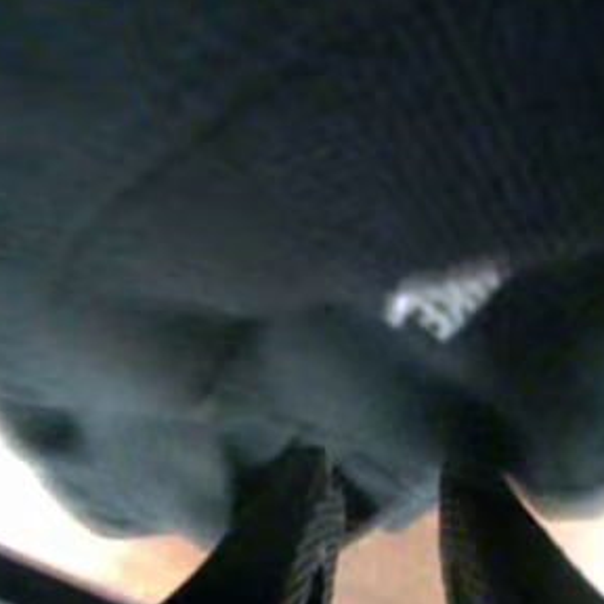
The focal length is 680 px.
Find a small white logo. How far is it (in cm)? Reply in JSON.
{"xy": [437, 300], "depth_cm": 11.9}
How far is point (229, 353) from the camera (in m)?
0.150
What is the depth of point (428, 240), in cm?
11.3
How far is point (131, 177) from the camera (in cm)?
12.9
